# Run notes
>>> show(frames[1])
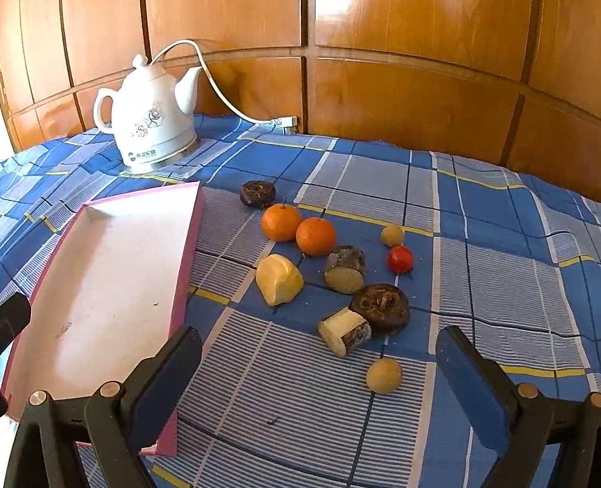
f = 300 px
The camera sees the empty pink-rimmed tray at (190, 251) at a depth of 28.1 cm.
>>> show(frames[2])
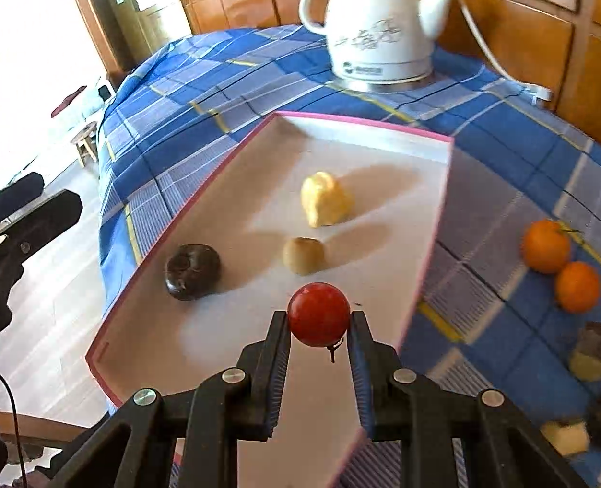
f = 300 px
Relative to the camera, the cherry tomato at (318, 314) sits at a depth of 11.0 cm.
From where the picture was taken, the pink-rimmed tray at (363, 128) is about 26.4 cm away.
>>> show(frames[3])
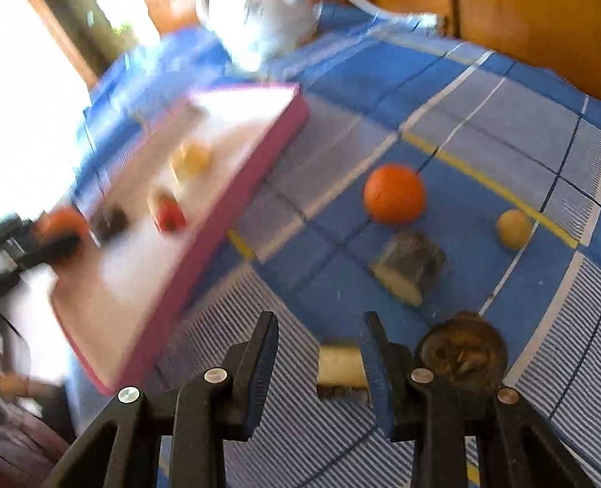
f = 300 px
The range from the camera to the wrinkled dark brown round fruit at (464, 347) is 11.9 cm.
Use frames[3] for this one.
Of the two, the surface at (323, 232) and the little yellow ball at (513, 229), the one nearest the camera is the little yellow ball at (513, 229).
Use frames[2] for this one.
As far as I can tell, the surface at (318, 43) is 51.8 cm from the camera.
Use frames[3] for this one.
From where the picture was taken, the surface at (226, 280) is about 20.6 cm away.
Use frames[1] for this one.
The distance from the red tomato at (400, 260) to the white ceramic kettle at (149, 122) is 41.6 cm.
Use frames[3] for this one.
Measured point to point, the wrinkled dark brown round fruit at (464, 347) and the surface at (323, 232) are 11.9 cm apart.
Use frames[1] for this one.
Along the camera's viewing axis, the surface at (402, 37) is 37.3 cm out.
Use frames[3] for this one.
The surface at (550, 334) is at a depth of 12.0 cm.
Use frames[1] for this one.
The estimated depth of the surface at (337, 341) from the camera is 20.0 cm.
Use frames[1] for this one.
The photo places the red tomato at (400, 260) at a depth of 26.9 cm.
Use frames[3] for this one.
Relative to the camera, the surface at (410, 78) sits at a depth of 25.9 cm.
